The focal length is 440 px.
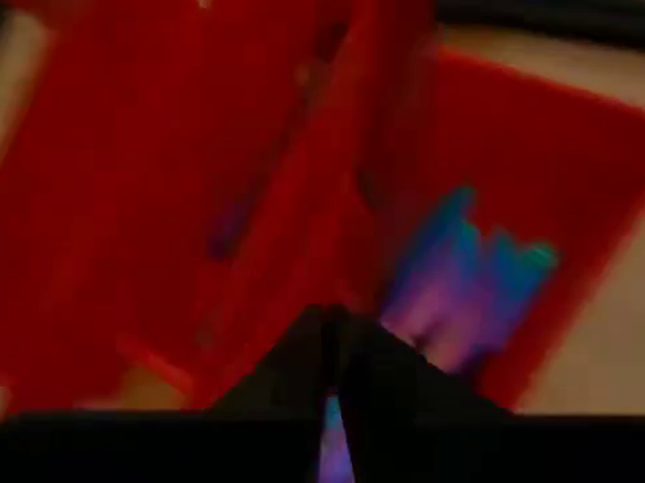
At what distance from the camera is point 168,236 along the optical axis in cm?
26.7

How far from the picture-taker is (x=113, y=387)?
29.7 centimetres

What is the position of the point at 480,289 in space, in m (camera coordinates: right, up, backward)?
(0.079, -0.024, -0.227)

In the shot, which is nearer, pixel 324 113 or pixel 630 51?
pixel 324 113

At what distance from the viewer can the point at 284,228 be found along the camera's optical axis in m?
0.193

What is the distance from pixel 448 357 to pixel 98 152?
0.892 feet

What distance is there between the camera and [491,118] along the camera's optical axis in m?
0.199

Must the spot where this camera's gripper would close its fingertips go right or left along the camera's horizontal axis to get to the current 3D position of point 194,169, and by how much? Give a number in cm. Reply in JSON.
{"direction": "left", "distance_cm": 8.2}

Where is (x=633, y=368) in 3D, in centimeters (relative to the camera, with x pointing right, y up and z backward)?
(15.5, -6.4, -22.8)

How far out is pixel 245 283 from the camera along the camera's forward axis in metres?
0.186

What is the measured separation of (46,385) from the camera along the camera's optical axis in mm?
237

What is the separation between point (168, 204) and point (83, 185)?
0.099 metres

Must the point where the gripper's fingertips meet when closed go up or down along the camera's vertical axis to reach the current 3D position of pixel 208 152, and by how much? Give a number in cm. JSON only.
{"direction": "up", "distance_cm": 7.5}

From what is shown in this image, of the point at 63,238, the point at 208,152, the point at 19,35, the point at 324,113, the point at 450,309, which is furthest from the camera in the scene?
the point at 19,35

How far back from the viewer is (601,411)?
22.8 cm

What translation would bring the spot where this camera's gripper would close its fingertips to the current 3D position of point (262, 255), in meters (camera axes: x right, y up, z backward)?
(-0.029, 0.013, -0.080)

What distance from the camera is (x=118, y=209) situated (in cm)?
23.1

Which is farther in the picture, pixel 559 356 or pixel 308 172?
pixel 559 356

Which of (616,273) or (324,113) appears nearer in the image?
(324,113)

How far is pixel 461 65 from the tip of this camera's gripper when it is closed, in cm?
13.5

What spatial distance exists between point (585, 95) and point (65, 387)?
0.991ft

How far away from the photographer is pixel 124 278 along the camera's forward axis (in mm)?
251

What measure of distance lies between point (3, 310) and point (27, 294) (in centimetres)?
1.8

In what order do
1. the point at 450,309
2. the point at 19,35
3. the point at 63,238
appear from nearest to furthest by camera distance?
1. the point at 450,309
2. the point at 63,238
3. the point at 19,35

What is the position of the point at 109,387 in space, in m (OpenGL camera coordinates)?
(-0.149, -0.102, -0.292)

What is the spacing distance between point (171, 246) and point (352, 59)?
15.9cm

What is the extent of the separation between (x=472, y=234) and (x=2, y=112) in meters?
0.477
